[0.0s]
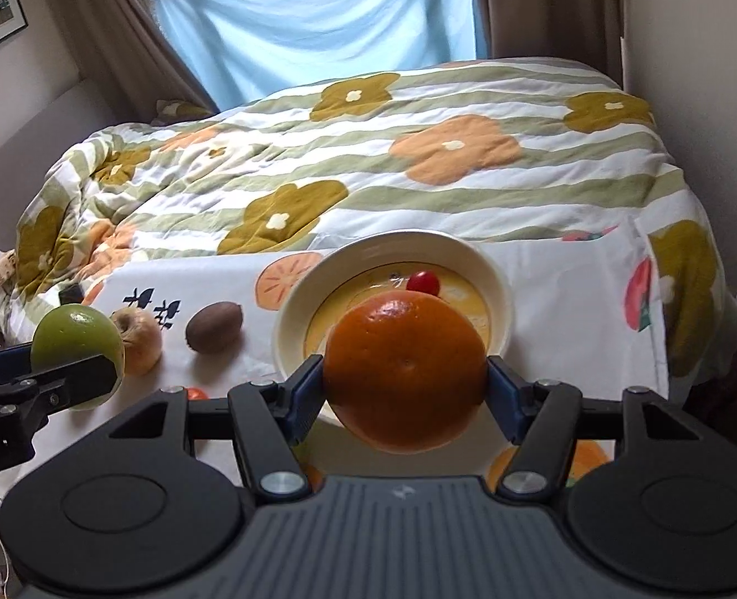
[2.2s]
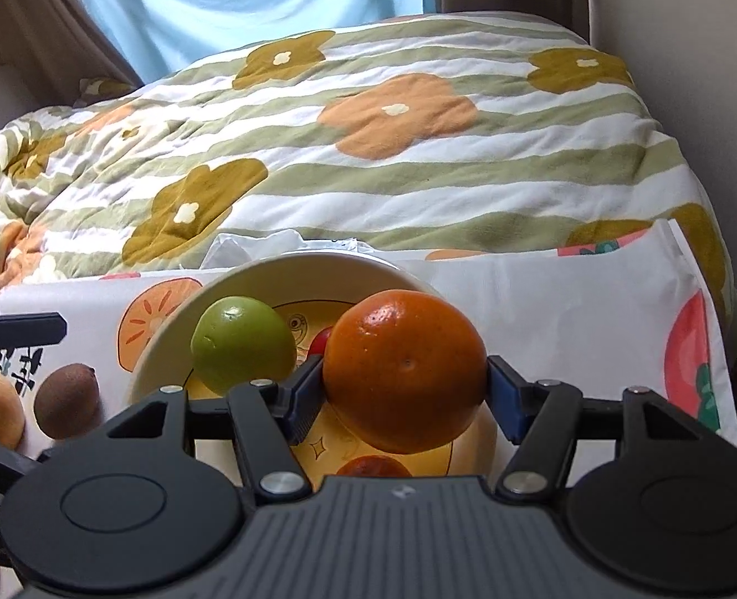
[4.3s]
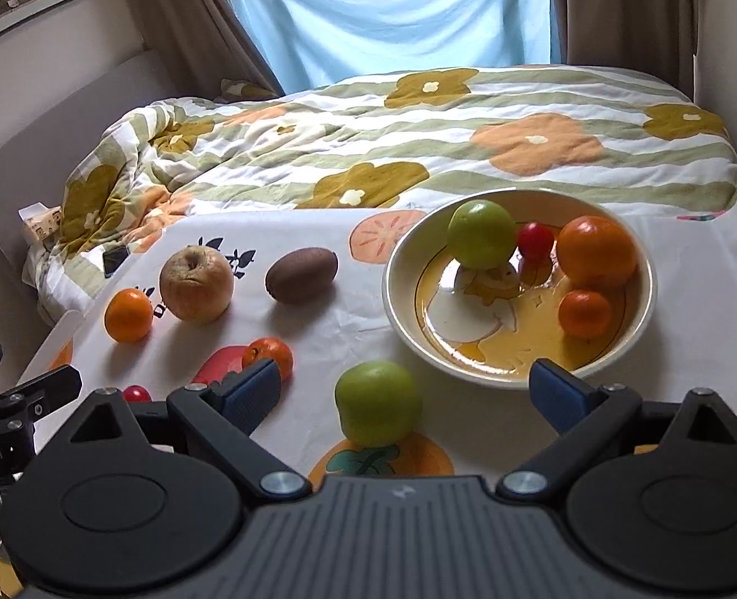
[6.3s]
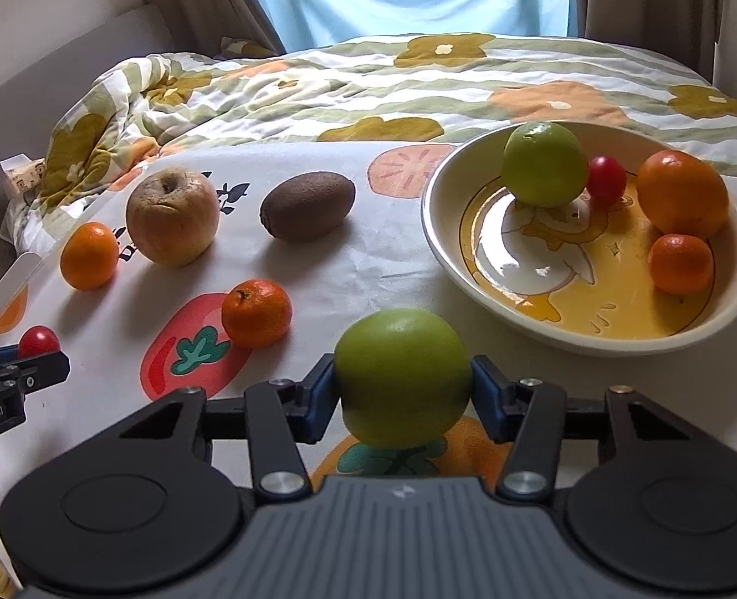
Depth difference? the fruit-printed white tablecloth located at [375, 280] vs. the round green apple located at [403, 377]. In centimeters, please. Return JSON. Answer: {"value_cm": 13}
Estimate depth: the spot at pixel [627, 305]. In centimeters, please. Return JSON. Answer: {"value_cm": 19}
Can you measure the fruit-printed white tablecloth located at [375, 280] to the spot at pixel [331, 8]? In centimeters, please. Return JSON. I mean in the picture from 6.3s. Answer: {"value_cm": 162}
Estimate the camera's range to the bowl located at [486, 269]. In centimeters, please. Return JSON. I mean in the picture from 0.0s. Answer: {"value_cm": 35}
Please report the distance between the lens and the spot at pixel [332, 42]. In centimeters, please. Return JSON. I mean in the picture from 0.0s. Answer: {"value_cm": 143}
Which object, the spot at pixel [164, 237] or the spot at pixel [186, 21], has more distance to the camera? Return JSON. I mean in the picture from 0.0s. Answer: {"value": "spot at pixel [186, 21]"}
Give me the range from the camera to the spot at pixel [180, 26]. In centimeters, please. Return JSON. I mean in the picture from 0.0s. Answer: {"value_cm": 139}
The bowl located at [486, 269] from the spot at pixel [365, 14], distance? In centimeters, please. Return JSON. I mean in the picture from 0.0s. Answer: {"value_cm": 145}
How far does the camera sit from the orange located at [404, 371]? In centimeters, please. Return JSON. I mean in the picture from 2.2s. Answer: {"value_cm": 12}
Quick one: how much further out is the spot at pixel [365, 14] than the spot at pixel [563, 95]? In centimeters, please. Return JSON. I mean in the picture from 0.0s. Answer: {"value_cm": 41}
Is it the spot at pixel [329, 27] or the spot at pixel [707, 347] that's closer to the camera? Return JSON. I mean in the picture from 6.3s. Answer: {"value": "spot at pixel [707, 347]"}
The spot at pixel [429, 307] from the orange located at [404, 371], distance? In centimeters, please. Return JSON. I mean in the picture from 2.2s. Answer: {"value_cm": 2}
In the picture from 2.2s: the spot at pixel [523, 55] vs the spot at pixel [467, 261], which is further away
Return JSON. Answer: {"value": "spot at pixel [523, 55]"}
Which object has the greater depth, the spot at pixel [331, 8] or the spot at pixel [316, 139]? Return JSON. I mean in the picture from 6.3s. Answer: {"value": "spot at pixel [331, 8]"}
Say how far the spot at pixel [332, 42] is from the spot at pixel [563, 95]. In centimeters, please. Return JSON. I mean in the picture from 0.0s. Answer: {"value_cm": 98}
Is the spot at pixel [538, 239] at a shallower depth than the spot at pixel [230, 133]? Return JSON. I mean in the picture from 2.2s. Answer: {"value": true}
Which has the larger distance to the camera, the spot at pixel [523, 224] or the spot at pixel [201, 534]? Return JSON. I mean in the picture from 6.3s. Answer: {"value": "spot at pixel [523, 224]"}
